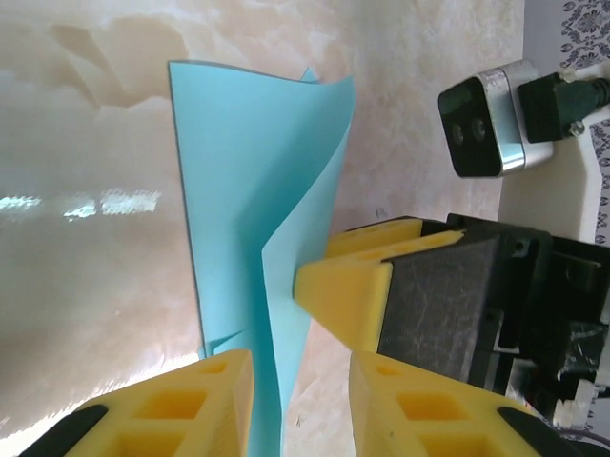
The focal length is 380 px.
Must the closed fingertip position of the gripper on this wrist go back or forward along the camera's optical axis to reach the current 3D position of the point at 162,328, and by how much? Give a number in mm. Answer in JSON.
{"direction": "forward", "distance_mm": 30}

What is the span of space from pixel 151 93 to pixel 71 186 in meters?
0.038

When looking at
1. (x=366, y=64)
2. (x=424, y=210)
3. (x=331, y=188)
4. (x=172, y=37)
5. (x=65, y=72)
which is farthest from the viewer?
(x=424, y=210)

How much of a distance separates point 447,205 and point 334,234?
177 millimetres

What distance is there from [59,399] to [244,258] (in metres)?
0.074

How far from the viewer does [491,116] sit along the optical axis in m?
0.136

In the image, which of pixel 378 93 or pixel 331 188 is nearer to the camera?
pixel 331 188

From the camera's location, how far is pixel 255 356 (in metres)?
0.156

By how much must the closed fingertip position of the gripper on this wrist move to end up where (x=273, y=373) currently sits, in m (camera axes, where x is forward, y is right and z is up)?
(0.069, -0.012, -0.027)

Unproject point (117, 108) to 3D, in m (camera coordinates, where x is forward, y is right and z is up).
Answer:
(0.108, -0.052, 0.036)

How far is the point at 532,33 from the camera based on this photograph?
1.946 feet

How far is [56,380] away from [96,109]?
0.245ft

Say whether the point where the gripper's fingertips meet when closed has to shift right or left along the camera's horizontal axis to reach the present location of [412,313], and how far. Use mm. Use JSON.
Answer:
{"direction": "right", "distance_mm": 32}

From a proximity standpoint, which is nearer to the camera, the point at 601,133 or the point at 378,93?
the point at 378,93

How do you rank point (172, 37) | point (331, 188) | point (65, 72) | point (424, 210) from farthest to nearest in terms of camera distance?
1. point (424, 210)
2. point (331, 188)
3. point (172, 37)
4. point (65, 72)

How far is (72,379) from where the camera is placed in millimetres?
103

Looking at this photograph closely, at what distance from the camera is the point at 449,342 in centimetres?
11.4

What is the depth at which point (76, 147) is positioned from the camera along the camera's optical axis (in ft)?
0.328

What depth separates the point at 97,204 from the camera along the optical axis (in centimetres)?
10.5

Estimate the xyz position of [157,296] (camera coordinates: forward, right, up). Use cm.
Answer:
(12.2, -4.6, -2.1)

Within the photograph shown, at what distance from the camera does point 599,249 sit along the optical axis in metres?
0.110

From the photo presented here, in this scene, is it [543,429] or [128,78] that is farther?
[128,78]

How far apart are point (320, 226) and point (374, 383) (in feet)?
0.290

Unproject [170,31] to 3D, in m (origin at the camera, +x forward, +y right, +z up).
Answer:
(0.119, -0.041, 0.064)

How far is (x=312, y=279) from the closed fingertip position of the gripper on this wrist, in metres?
0.040

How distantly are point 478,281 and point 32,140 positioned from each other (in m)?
0.129

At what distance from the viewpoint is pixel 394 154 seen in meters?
0.243
